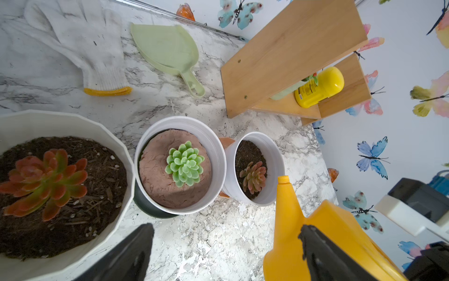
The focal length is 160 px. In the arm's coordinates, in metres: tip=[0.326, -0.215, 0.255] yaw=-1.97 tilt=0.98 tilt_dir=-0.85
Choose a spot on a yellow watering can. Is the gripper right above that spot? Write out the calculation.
Yellow watering can: at (291, 231)
Where the gripper would land: (155, 218)
Gap right in the image ≈ 0.128 m
Gap up in the image ≈ -0.011 m
Image right, in the arm's axes = (cos(yaw), sin(yaw)) = (cos(-1.97), sin(-1.97)) = (-0.389, -0.921)
Image up, in the arm's axes = (-sin(yaw), cos(yaw)) = (0.921, -0.389)
Move = gap right × image right + gap up × image up = 0.128 × (-0.389, -0.921) + (-0.011) × (0.921, -0.389) = (-0.060, -0.114) m
Target = tip + move = (0.326, -0.215) + (-0.060, -0.114) = (0.266, -0.329) m
Distance to move = √((-0.060)² + (-0.114)²) = 0.129 m
Lined up (within 0.02 m)? 0.129 ≥ 0.02, so no
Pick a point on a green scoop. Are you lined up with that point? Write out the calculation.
Green scoop: at (168, 49)
Where the gripper would land: (155, 218)
Gap right in the image ≈ -0.027 m, after correcting for the viewing angle (in raw pixels, the point is right of the landing spot)
Gap up in the image ≈ 0.353 m
Image right, in the arm's axes = (cos(yaw), sin(yaw)) = (cos(-1.97), sin(-1.97)) = (-0.389, -0.921)
Image up, in the arm's axes = (-sin(yaw), cos(yaw)) = (0.921, -0.389)
Move = gap right × image right + gap up × image up = -0.027 × (-0.389, -0.921) + 0.353 × (0.921, -0.389) = (0.336, -0.112) m
Target = tip + move = (0.326, -0.215) + (0.336, -0.112) = (0.662, -0.327) m
Distance to move = √(0.336² + (-0.112)²) = 0.354 m
Lined up (within 0.02 m)? 0.354 ≥ 0.02, so no
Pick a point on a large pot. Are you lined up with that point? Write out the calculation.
Large pot: at (72, 118)
Where the gripper would land: (155, 218)
Gap right in the image ≈ -0.114 m
Gap up in the image ≈ 0.094 m
Image right, in the arm's axes = (cos(yaw), sin(yaw)) = (cos(-1.97), sin(-1.97)) = (-0.389, -0.921)
Image up, in the arm's axes = (-sin(yaw), cos(yaw)) = (0.921, -0.389)
Move = gap right × image right + gap up × image up = -0.114 × (-0.389, -0.921) + 0.094 × (0.921, -0.389) = (0.131, 0.068) m
Target = tip + move = (0.326, -0.215) + (0.131, 0.068) = (0.457, -0.147) m
Distance to move = √(0.131² + 0.068²) = 0.148 m
Lined up (within 0.02 m)? 0.148 ≥ 0.02, so no
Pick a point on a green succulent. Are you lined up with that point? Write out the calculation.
Green succulent: at (184, 163)
Where the gripper would land: (155, 218)
Gap right in the image ≈ 0.011 m
Gap up in the image ≈ 0.070 m
Image right, in the arm's axes = (cos(yaw), sin(yaw)) = (cos(-1.97), sin(-1.97)) = (-0.389, -0.921)
Image up, in the arm's axes = (-sin(yaw), cos(yaw)) = (0.921, -0.389)
Move = gap right × image right + gap up × image up = 0.011 × (-0.389, -0.921) + 0.070 × (0.921, -0.389) = (0.060, -0.037) m
Target = tip + move = (0.326, -0.215) + (0.060, -0.037) = (0.386, -0.252) m
Distance to move = √(0.060² + (-0.037)²) = 0.070 m
Lined up (within 0.02 m)? 0.070 ≥ 0.02, so no
